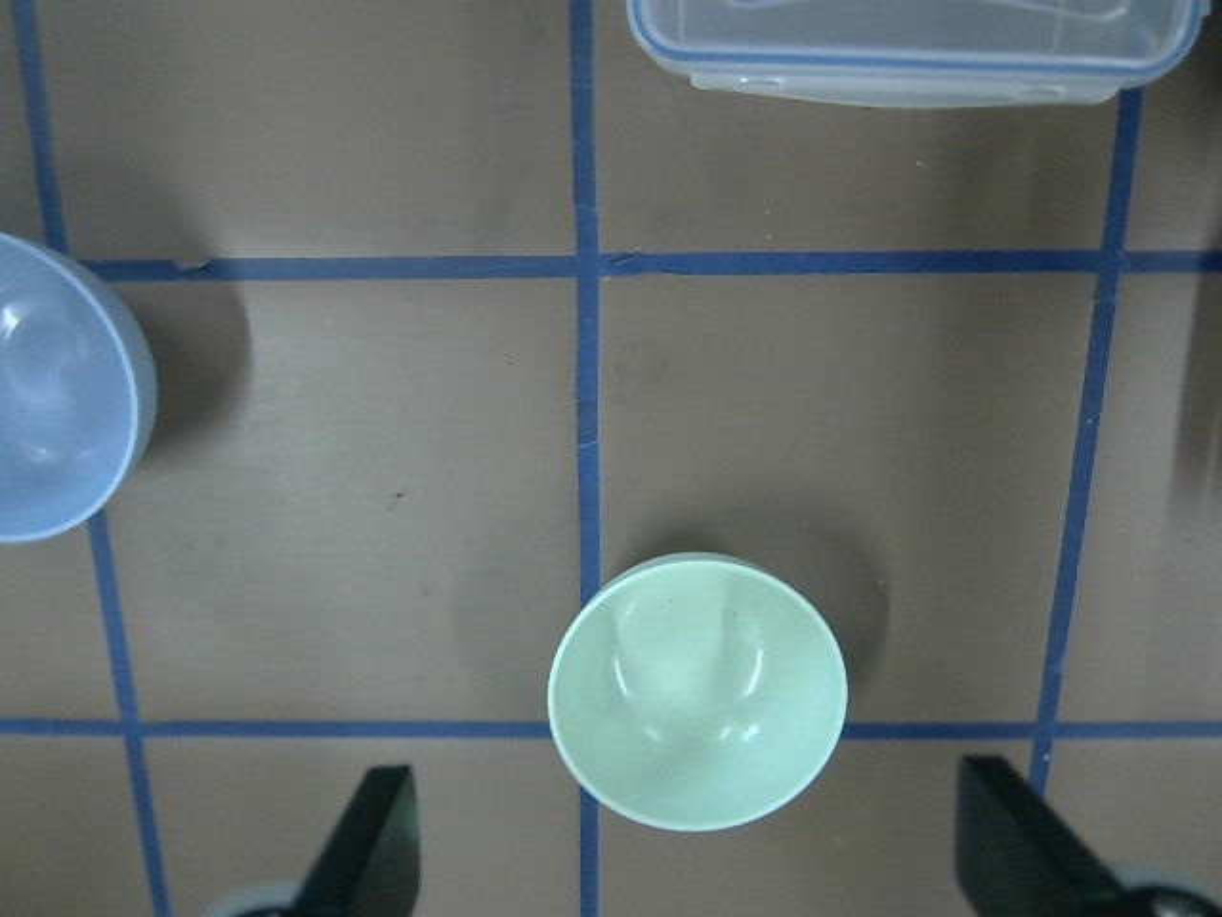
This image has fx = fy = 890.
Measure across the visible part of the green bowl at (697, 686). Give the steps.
Physical size ~ 13.0 cm
Opposite edges: (569, 631), (827, 760)
Apparent size = sqrt((827 - 569)**2 + (760 - 631)**2) = 288 px
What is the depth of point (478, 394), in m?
0.42
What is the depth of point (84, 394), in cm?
41.6
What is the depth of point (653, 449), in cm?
42.7
